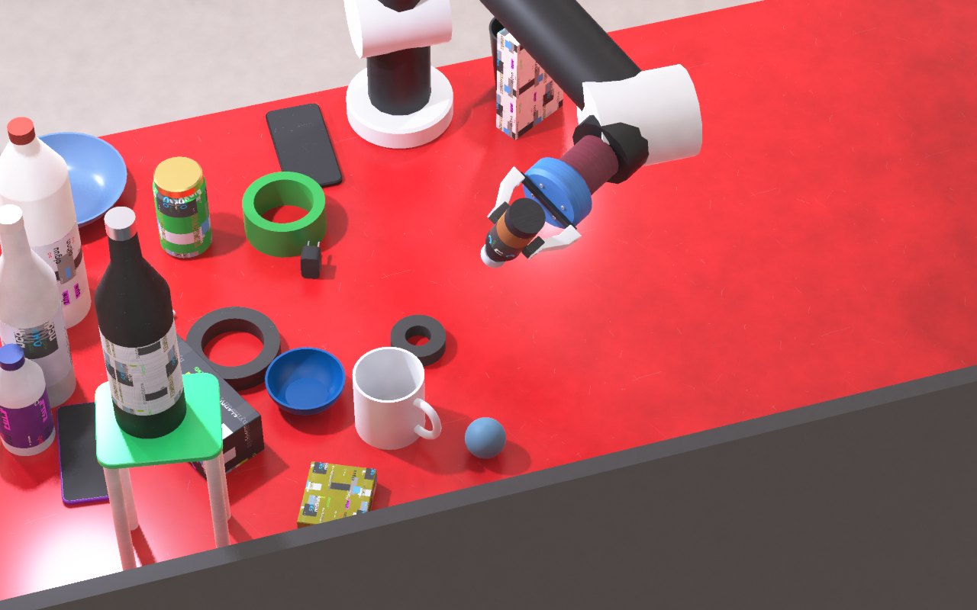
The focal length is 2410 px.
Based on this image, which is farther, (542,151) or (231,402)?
(542,151)

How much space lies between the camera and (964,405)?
97.65 inches

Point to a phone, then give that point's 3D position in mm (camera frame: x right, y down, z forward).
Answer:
(304, 143), at (-242, -212, 3155)

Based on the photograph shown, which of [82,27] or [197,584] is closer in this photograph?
[197,584]

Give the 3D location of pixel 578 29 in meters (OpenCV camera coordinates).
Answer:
(0.103, -0.316, 2.755)

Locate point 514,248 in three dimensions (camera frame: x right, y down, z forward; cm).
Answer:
(2.9, -6.1, 262.9)

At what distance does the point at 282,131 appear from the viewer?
316.9 cm

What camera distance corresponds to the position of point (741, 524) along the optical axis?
2.523 m

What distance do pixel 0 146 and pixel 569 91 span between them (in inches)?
76.67

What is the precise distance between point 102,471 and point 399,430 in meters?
0.349

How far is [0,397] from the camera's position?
2.749m

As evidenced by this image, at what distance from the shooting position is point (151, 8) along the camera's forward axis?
4.693 m

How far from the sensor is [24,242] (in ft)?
8.839

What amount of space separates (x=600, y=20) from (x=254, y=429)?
2.068 meters

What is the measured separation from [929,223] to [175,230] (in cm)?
95.7

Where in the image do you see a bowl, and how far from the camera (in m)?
[305,380], 2.899 m

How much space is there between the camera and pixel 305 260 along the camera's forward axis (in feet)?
9.793

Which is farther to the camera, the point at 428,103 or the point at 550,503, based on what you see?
the point at 428,103

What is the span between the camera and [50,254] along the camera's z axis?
2850 millimetres
